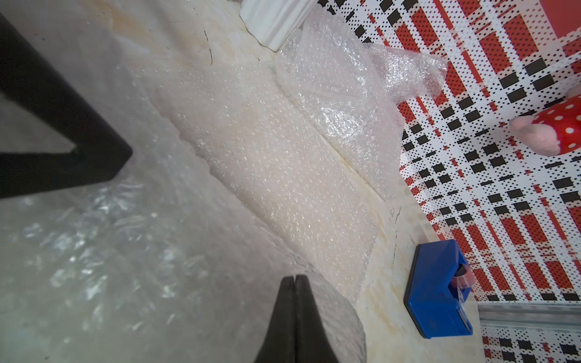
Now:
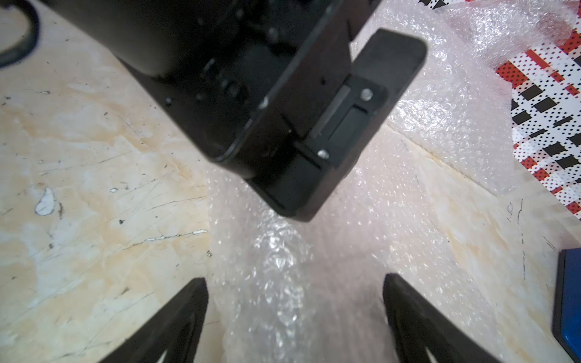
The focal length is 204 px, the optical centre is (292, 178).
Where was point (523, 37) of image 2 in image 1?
[415, 86]
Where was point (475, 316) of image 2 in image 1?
[356, 289]
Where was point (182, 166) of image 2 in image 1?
hidden
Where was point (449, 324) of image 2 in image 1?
moved
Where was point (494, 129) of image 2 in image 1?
[389, 149]
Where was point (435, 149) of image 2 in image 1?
[348, 156]
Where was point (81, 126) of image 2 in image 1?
out of view
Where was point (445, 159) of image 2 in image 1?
[354, 166]
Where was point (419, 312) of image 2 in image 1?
on the gripper
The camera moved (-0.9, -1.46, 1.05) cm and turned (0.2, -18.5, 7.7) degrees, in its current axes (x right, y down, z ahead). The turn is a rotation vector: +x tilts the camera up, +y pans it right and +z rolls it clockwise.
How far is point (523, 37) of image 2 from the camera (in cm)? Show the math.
Same point in image 1: (415, 86)
Lens distortion: small, but non-square pixels can throw off triangulation
Estimated depth ≈ 32.6 cm
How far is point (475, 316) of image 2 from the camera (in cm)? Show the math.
Same point in image 1: (356, 289)
Lens distortion: small, but non-square pixels can throw off triangulation
Estimated depth ≈ 19.6 cm
